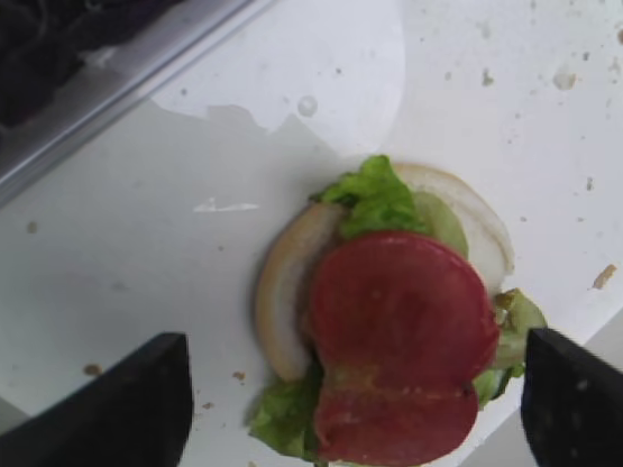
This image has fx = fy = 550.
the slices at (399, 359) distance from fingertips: 1.3 inches
